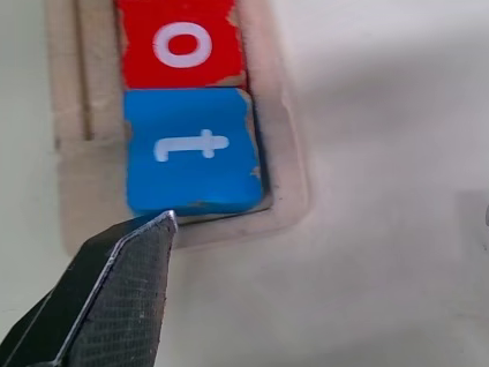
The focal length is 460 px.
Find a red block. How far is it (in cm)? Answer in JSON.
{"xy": [180, 30], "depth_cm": 12.0}
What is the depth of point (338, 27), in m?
0.137
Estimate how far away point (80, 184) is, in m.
0.117
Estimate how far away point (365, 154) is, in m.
0.126
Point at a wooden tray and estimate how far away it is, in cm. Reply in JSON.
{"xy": [81, 14], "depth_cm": 12.9}
